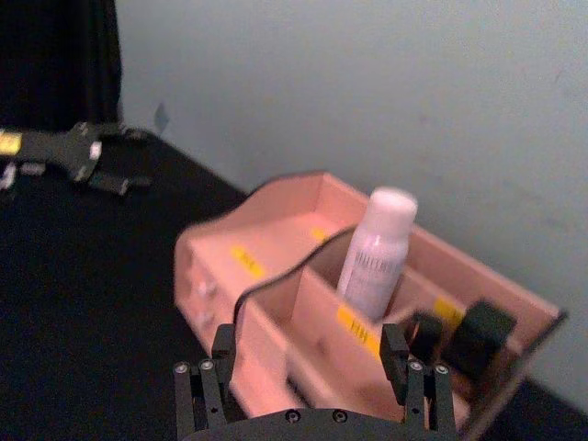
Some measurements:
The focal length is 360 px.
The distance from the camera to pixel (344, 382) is 29.4 cm.
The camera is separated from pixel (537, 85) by 32.7 cm.
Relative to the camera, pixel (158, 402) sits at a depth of 30.0 cm.
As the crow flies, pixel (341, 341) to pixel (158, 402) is 16.1 cm.
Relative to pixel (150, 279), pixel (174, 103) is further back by 35.5 cm.
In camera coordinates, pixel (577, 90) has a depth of 30.9 cm.
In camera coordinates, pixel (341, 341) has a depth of 29.2 cm.
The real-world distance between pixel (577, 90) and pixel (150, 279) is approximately 46.8 cm.
